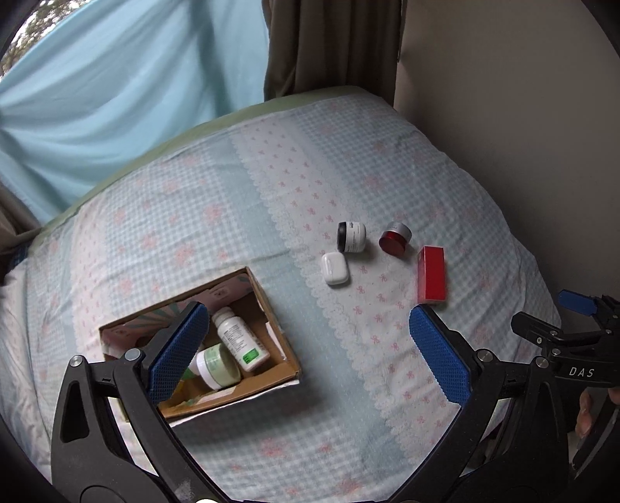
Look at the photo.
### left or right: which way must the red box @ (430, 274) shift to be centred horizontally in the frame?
Left

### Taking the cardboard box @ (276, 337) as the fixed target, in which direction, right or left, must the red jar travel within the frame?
Left

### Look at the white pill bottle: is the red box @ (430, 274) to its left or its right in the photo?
Right

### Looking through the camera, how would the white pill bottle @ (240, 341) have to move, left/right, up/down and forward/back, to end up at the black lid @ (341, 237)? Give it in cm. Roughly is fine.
16 cm to the right, 15 cm up, 8 cm forward

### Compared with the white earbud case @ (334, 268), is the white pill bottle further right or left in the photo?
Left

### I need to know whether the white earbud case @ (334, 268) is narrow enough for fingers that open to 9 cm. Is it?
Yes

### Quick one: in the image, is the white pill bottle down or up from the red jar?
Down

